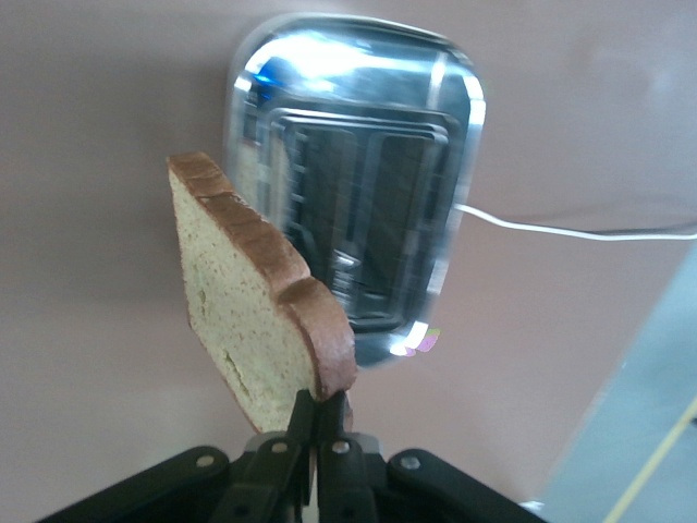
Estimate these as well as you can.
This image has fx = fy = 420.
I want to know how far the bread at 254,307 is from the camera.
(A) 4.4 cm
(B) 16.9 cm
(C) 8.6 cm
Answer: (B)
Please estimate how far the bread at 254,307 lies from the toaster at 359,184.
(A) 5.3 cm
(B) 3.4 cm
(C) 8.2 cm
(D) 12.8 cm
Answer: (D)
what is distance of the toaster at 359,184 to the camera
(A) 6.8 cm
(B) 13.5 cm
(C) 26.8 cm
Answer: (C)
